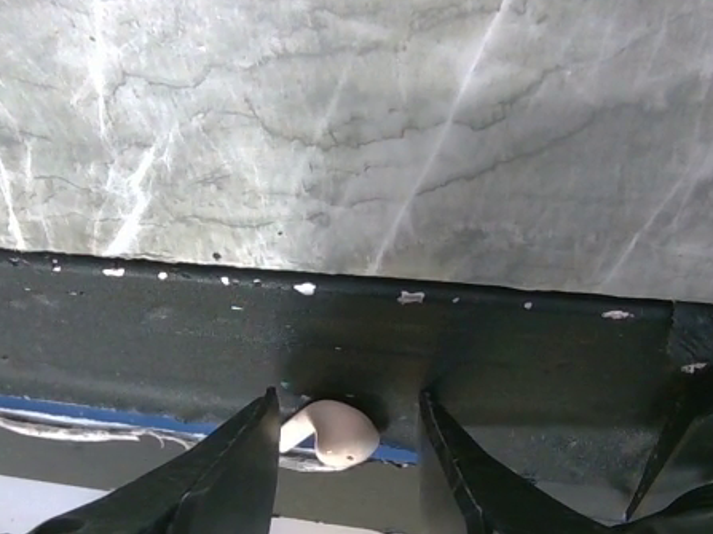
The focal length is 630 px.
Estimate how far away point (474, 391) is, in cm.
13.9
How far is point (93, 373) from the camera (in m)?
0.165
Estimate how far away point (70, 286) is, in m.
0.136
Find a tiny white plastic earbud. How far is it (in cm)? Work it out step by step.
Position in the image: (345, 432)
Endpoints: (322, 461), (340, 403)
Apparent span = sqrt((340 - 322)^2 + (461 - 403)^2) = 61 px
Actual span ≈ 1.5 cm
Distance from the camera = focal length * actual span / apparent span = 630 * 1.5 / 61 = 15.5 cm
